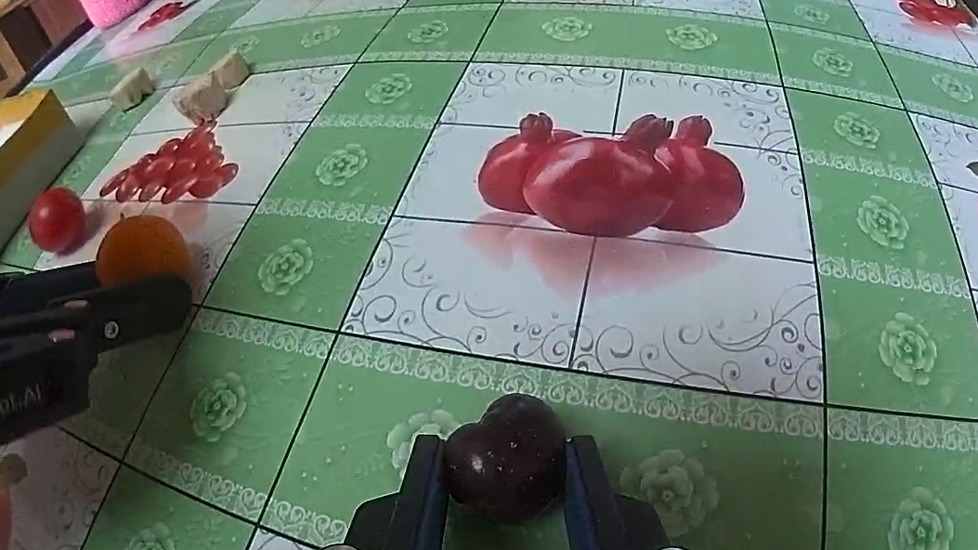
> Report the depth value at the dark plum.
around 4.4 in
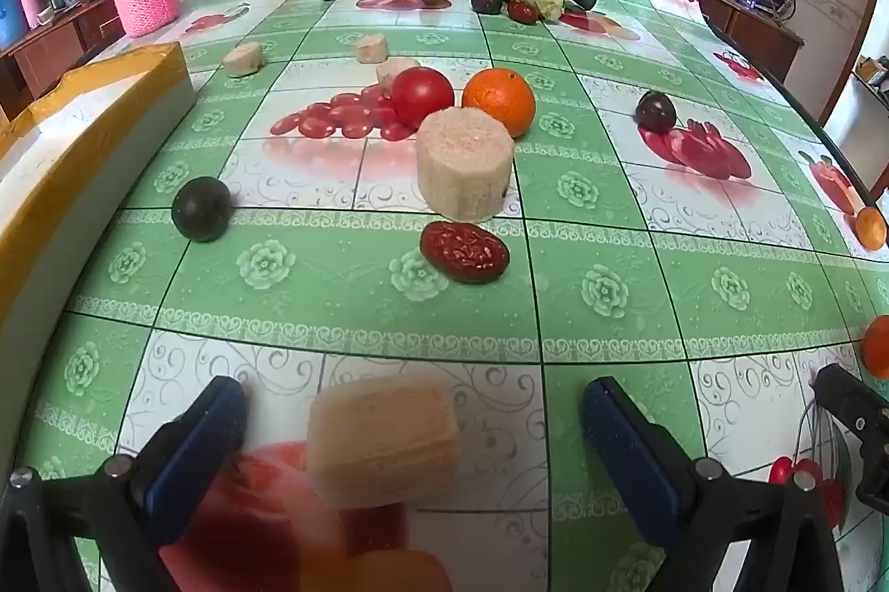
> Report the depth value at the tomato.
around 6.7 in
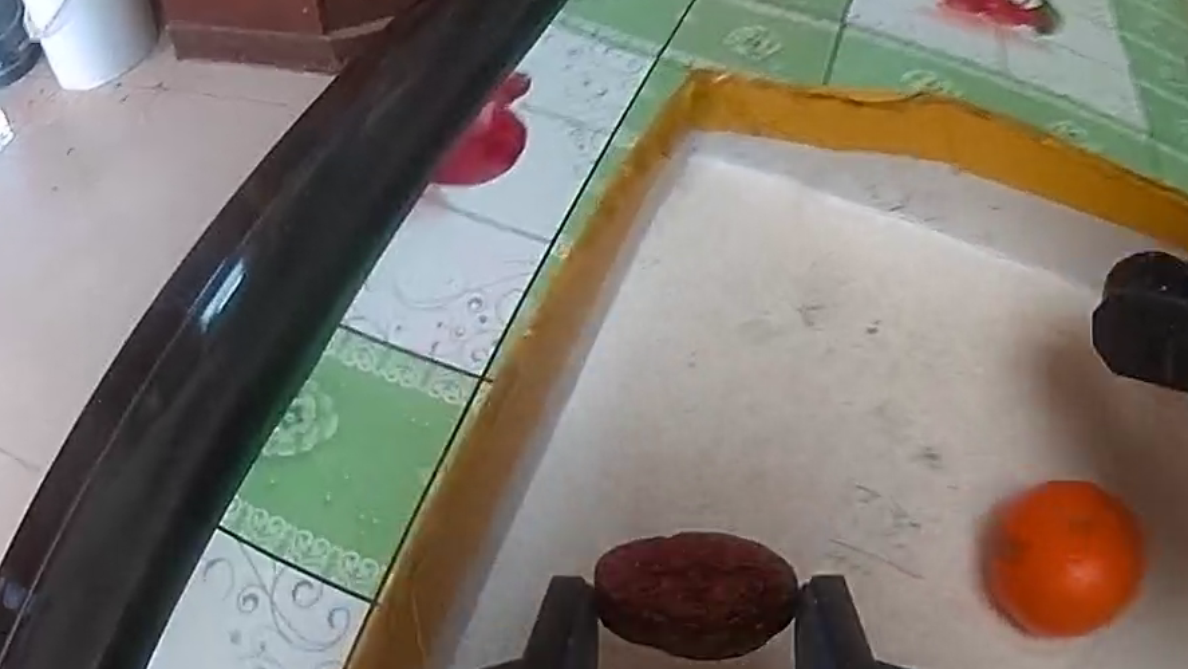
> Report the depth value at the dark red fruit.
around 4.6 in
